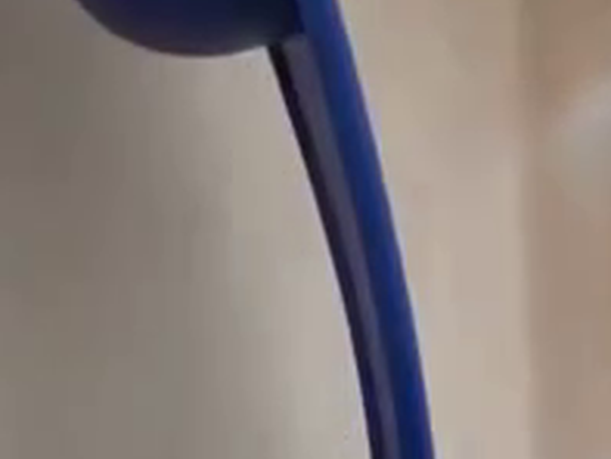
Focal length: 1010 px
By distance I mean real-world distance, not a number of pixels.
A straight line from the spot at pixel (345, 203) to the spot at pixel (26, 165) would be 60 millimetres long.
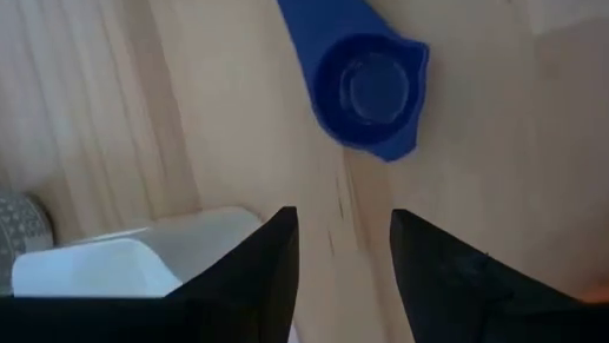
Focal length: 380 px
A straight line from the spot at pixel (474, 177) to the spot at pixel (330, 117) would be 69 millimetres long.
